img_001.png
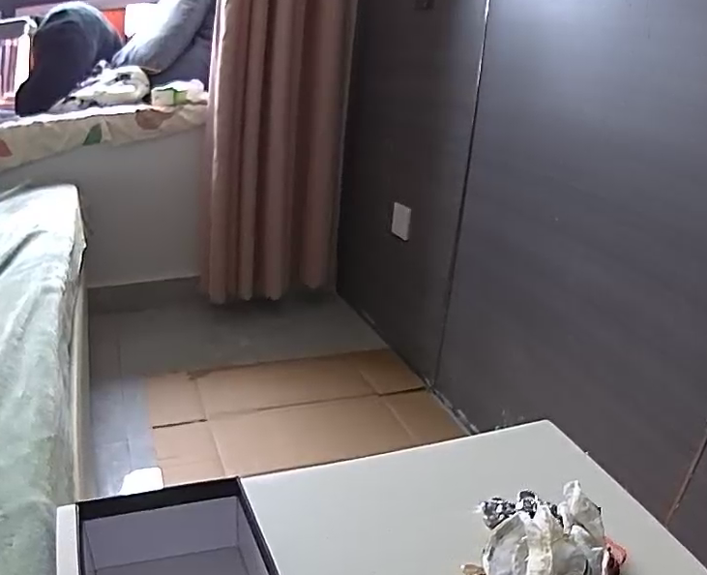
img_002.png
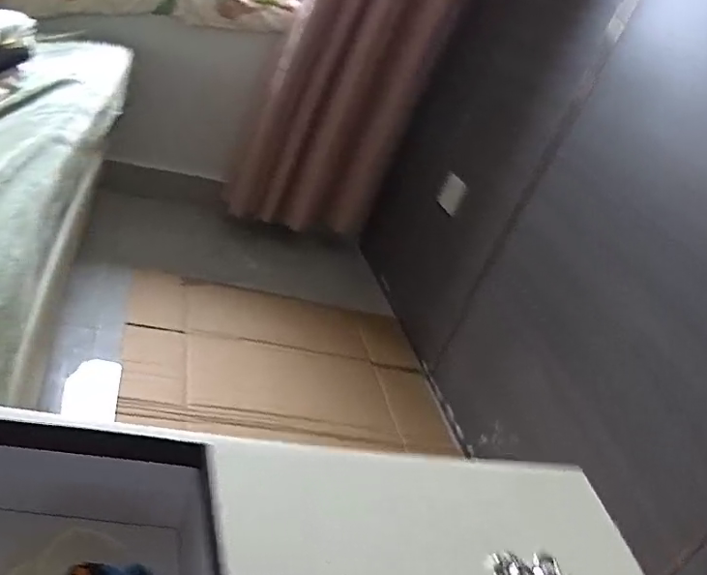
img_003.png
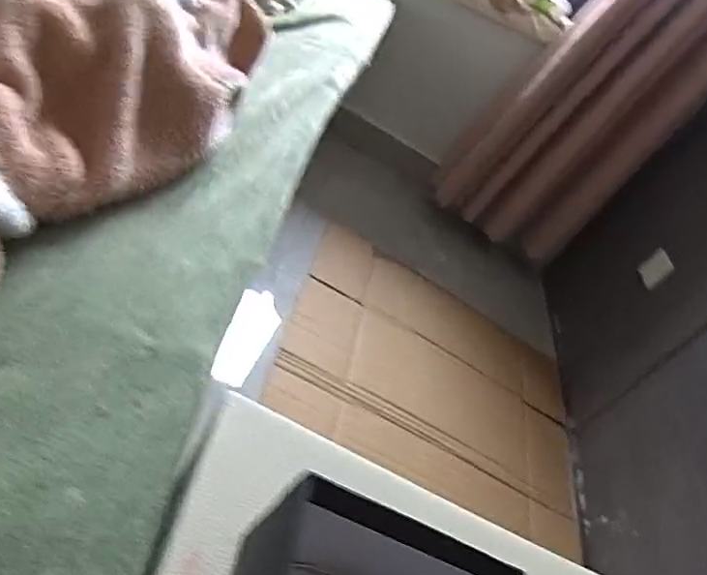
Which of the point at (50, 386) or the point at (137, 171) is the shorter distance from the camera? point at (50, 386)
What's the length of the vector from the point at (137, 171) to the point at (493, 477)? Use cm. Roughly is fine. 90
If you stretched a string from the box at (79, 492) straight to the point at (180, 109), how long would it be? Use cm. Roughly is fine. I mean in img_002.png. 156
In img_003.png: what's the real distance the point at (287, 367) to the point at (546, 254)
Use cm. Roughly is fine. 110
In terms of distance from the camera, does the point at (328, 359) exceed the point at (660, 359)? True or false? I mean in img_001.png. true
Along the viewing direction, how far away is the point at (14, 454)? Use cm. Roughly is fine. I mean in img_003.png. 19
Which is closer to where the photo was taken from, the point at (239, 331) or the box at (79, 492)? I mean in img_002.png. box at (79, 492)
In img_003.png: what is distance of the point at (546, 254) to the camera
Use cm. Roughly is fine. 178
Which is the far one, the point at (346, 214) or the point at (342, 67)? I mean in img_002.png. point at (346, 214)
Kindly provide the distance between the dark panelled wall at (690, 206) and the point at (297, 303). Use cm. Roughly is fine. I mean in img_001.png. 138
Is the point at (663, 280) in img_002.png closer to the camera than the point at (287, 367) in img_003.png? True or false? true
